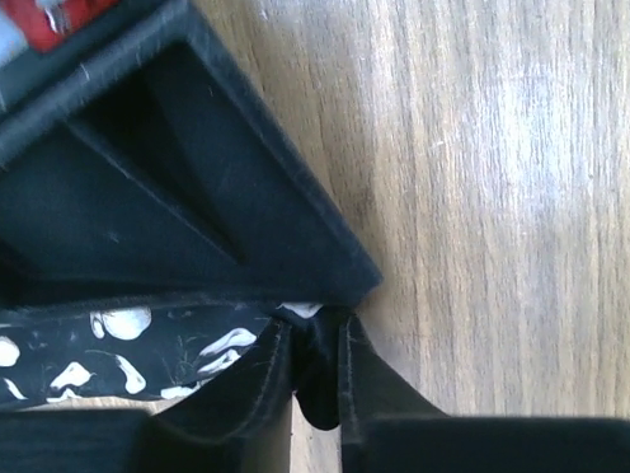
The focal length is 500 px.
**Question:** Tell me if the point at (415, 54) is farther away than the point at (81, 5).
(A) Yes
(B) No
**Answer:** (A)

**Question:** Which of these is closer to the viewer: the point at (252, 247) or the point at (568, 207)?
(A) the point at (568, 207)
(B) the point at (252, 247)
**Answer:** (B)

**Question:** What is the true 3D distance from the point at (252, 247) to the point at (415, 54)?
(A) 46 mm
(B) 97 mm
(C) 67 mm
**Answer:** (C)

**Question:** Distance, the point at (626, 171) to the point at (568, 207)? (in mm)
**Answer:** 18 mm

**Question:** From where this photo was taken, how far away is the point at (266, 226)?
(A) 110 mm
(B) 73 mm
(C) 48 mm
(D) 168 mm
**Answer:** (A)

